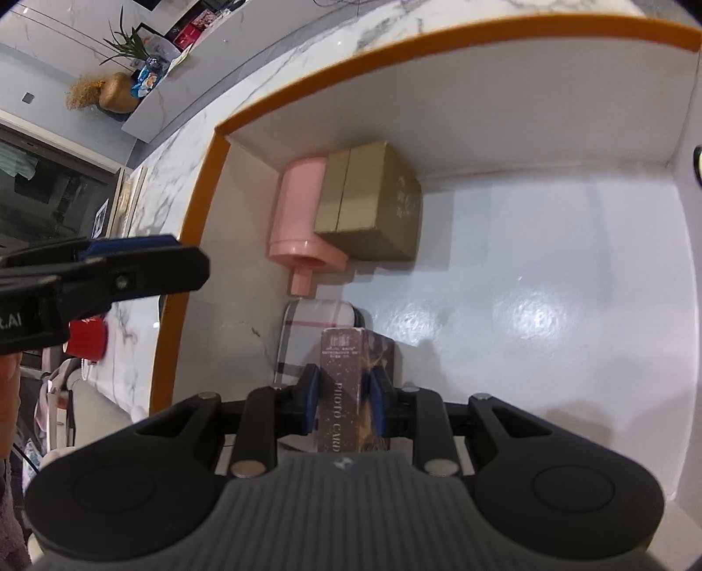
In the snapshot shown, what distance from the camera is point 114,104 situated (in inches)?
64.37

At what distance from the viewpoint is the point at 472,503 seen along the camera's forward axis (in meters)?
0.043

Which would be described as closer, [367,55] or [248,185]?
[367,55]

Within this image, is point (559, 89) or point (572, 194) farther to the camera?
point (572, 194)

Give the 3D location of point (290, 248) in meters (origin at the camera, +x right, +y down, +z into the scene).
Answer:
(-0.035, -0.030, 0.204)

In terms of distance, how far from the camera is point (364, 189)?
175mm

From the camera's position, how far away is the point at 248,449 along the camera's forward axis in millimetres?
63

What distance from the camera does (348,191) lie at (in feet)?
0.593

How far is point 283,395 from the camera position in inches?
3.98

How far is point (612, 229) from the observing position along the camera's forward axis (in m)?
0.143

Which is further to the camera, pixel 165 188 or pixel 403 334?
pixel 165 188

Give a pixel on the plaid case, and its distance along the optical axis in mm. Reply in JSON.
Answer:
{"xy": [307, 325], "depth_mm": 221}

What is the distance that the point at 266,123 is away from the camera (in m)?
0.177

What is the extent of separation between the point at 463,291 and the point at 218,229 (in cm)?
15.6

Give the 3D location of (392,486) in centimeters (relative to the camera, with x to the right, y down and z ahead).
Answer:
(0.8, 3.2, 4.9)

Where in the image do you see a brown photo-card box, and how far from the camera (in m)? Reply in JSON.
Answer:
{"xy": [346, 365], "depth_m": 0.139}

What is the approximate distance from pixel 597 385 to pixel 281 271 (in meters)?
0.221

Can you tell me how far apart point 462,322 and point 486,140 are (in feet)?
0.357

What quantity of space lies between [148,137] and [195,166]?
2.395 meters
